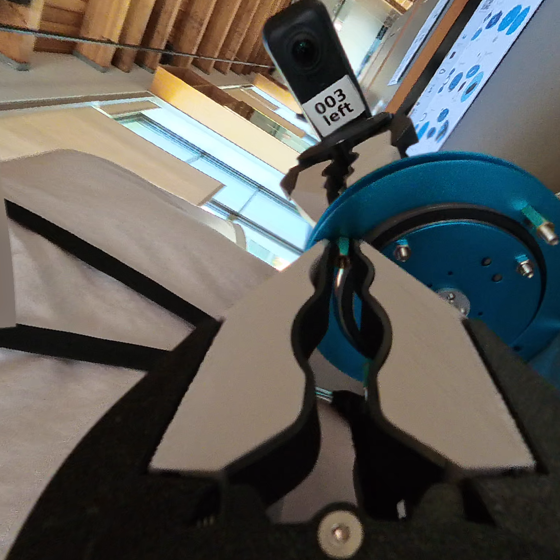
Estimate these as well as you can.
Depth reading at point (326, 391)? A rough figure will do. Reply in plain English.
The distance from the camera to point (326, 391) is 30cm.
Given 5.7cm, is point (448, 247) nearer the camera than that? (yes/no)
No.
Straight-line distance, point (145, 58) to point (144, 100)? A rough figure will do. Reply in plain English.
As the crow flies, point (145, 58) to point (144, 100) is 90cm.
For this image, is point (359, 208) less than 20cm away from the camera? (yes/no)
Yes.
